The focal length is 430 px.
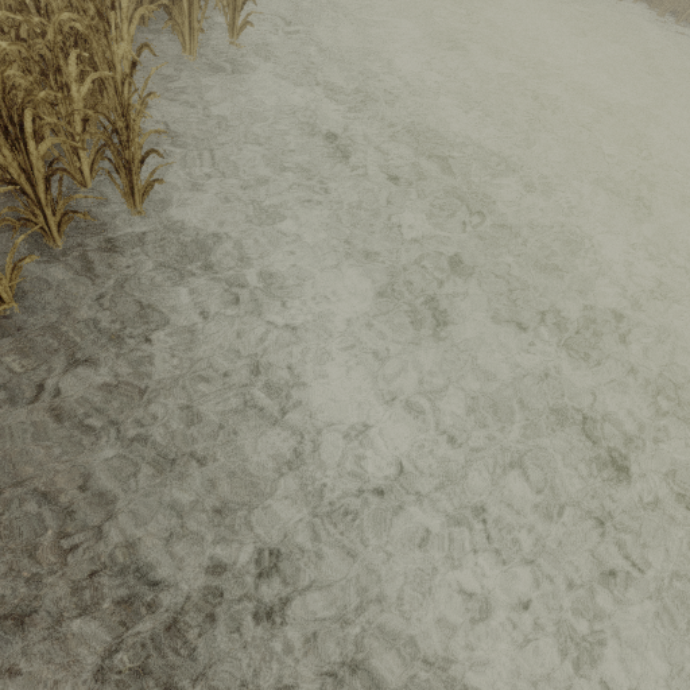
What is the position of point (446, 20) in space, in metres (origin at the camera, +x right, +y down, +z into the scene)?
(2.42, -7.73, 9.92)

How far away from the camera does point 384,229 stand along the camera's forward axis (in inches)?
221

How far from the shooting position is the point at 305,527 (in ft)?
11.7

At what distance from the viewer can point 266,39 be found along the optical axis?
7.25 meters

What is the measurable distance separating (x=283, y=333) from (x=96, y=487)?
2.05 m

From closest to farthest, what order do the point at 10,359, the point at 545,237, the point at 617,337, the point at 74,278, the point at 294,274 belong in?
the point at 10,359
the point at 74,278
the point at 294,274
the point at 617,337
the point at 545,237

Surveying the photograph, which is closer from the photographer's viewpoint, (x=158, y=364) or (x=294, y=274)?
(x=158, y=364)

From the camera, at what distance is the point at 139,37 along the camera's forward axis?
6309mm

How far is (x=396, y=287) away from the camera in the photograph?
5.16 meters

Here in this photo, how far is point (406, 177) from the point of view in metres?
6.34

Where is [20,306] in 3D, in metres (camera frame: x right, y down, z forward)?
(-2.87, -0.35, 3.84)

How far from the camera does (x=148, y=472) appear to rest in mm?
3463

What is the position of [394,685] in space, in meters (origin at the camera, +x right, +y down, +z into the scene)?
(0.35, 2.43, 3.19)

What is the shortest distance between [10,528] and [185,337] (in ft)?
6.18

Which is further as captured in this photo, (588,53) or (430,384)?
(588,53)

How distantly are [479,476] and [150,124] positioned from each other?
5.71m

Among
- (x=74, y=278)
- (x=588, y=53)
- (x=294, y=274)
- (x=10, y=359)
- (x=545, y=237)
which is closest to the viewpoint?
(x=10, y=359)

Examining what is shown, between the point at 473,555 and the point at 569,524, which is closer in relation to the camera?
the point at 473,555

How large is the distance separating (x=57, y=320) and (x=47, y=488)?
1479mm

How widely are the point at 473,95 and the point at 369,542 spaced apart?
8410 millimetres

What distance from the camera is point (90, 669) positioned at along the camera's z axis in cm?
282

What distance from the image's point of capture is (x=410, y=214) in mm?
5923

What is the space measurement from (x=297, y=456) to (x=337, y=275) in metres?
2.16
